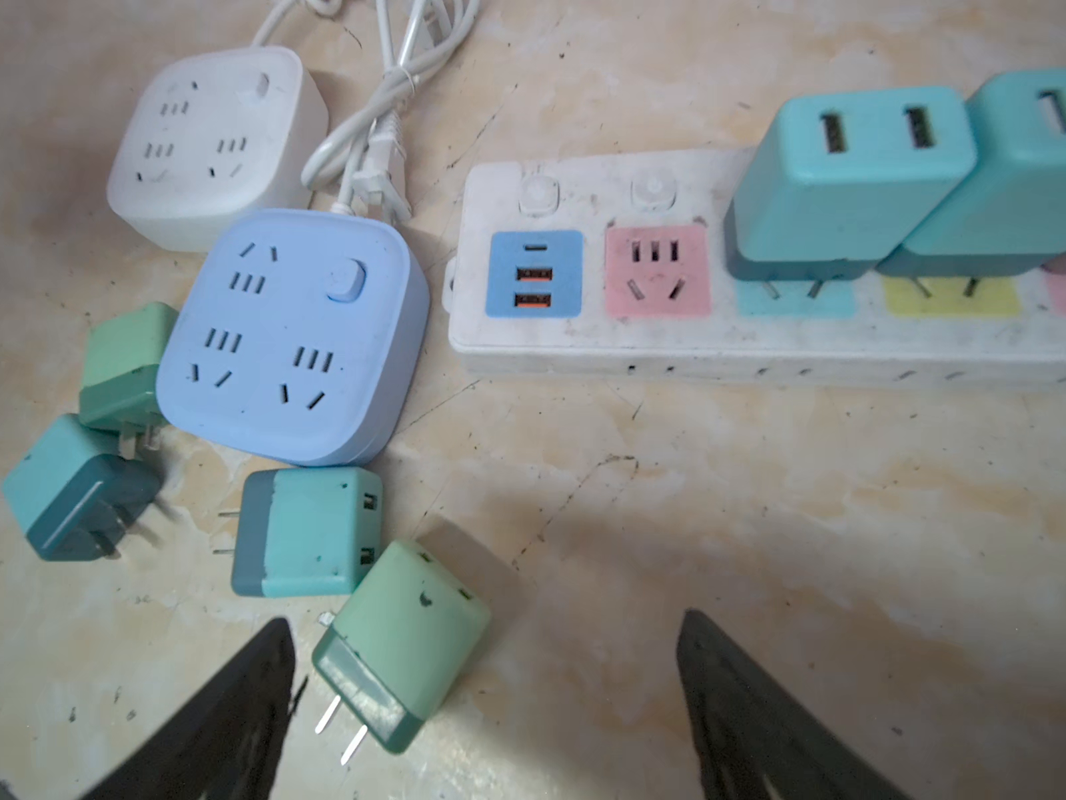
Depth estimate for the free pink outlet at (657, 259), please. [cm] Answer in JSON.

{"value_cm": 15.9}

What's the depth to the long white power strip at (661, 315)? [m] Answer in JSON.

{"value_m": 0.150}

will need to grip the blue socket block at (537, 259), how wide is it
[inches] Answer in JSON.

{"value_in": 1.3}

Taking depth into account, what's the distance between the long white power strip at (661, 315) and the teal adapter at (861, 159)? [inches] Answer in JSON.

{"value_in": 2.4}

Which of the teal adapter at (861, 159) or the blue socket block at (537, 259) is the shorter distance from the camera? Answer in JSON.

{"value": "teal adapter"}

